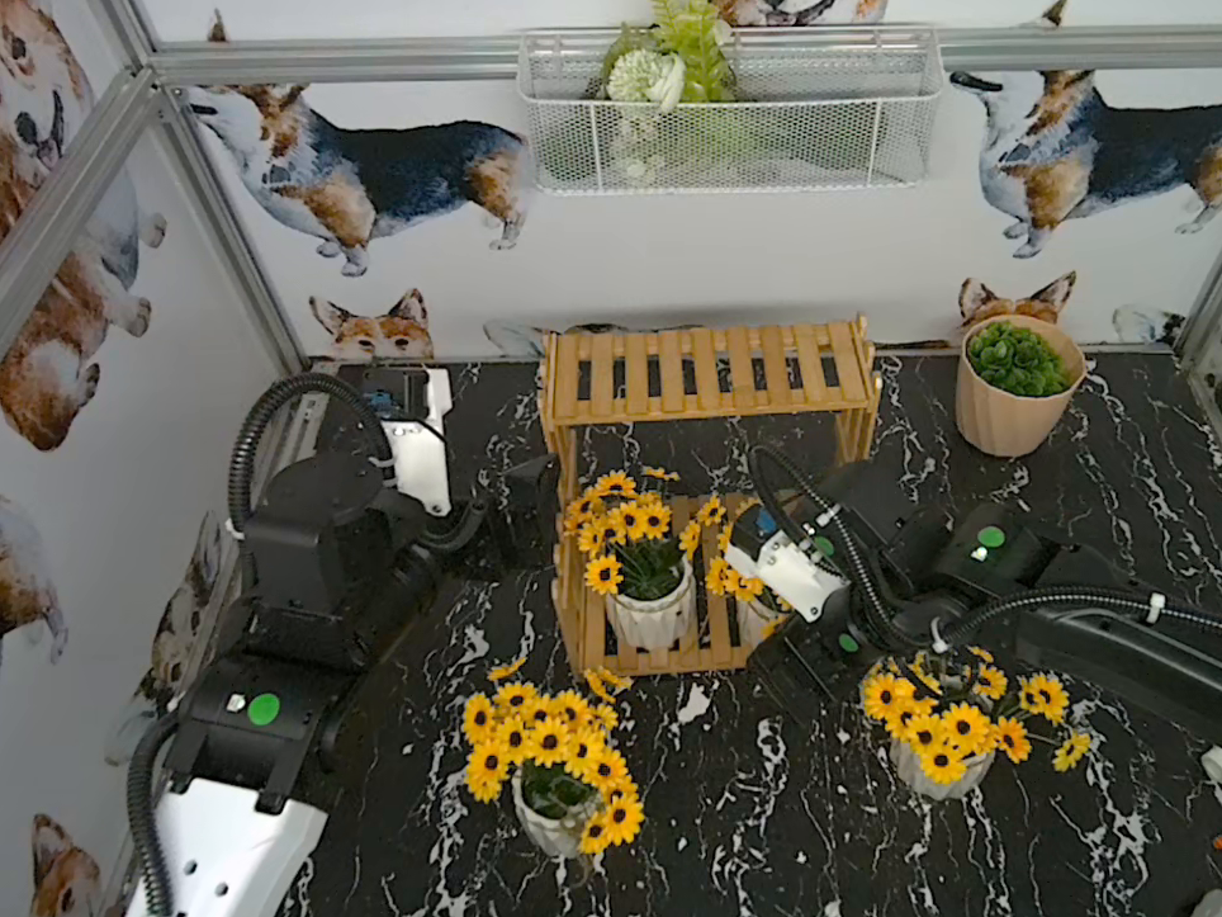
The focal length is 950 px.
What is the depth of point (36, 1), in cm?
80.5
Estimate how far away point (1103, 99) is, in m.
1.023
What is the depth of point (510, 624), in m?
0.999
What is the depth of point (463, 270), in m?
1.178
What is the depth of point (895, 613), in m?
0.578
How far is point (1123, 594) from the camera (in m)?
0.520
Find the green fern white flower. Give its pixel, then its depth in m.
(682, 56), 0.835 m
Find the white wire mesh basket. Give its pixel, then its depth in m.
(842, 107), 0.860 m
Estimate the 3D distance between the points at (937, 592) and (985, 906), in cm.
42.3
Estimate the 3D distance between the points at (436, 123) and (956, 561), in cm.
76.4
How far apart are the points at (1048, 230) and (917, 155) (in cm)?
26.9
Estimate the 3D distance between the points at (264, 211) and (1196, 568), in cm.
112.2
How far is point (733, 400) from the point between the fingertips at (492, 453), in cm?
22.9
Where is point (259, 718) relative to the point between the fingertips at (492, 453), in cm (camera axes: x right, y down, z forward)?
-6.1, 12.5, -22.8
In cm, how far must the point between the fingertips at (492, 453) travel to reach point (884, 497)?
28.3
